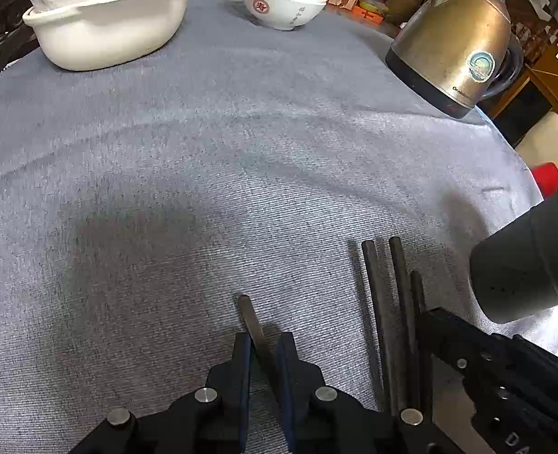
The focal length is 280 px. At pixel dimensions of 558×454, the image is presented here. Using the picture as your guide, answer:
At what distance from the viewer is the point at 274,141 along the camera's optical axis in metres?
0.19

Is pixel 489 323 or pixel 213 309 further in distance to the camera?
pixel 489 323

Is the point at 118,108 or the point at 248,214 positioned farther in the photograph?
the point at 118,108

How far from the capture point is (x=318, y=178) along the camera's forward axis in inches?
7.31

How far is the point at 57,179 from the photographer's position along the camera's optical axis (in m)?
0.14

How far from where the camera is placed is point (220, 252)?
14.2 cm

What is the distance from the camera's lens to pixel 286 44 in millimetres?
293

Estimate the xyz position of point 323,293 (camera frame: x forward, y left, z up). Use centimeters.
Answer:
(14.6, -2.4, -3.5)

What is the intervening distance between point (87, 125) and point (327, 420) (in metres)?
0.23

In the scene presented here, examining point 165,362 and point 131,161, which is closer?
point 165,362

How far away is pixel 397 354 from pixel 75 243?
0.624ft

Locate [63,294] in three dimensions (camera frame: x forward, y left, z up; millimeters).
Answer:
(107, 108, -30)

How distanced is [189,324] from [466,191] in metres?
0.28

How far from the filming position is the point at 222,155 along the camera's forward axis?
174 mm

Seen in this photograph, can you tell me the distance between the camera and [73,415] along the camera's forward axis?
8.0 centimetres

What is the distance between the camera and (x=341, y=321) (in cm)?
14.0

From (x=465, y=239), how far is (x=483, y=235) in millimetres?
39

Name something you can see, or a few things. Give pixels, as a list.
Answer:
- gold kettle (456, 51)
- white basin (109, 29)
